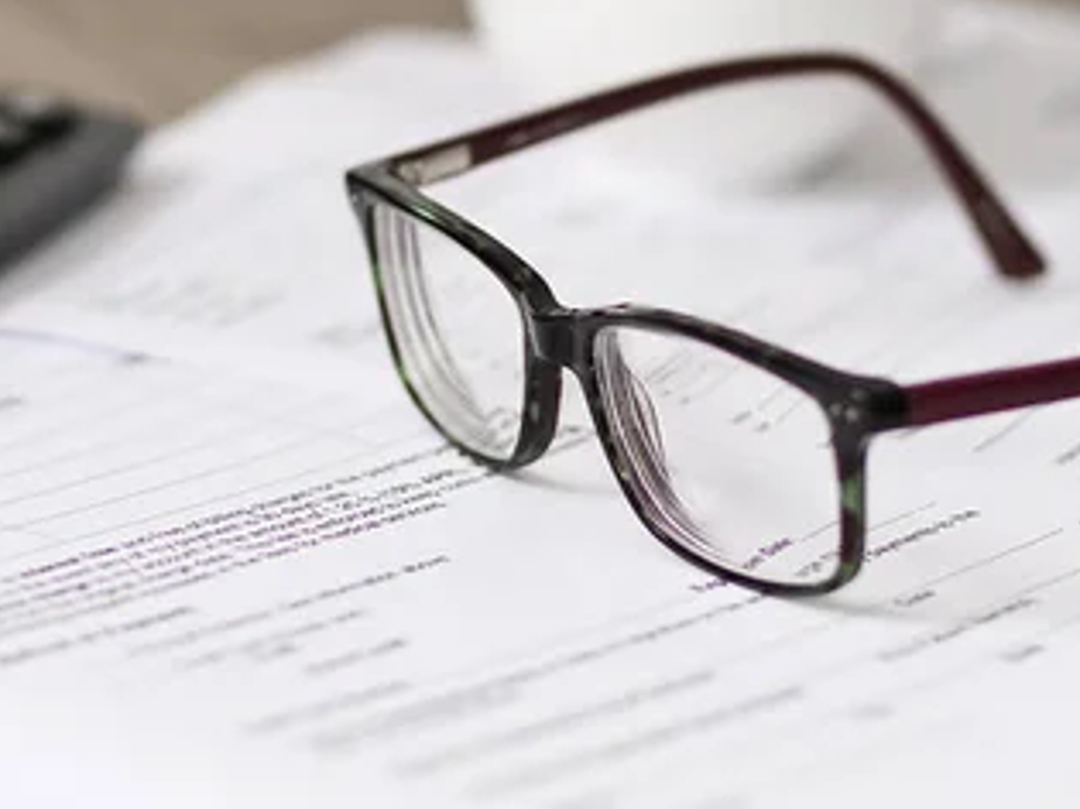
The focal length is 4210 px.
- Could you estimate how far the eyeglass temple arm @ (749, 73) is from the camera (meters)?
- around 0.676 m
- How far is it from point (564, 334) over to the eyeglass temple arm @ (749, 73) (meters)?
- around 0.119 m
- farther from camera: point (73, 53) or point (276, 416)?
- point (73, 53)
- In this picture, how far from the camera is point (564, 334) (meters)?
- around 0.569 m
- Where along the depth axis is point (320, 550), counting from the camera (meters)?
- around 0.555 m
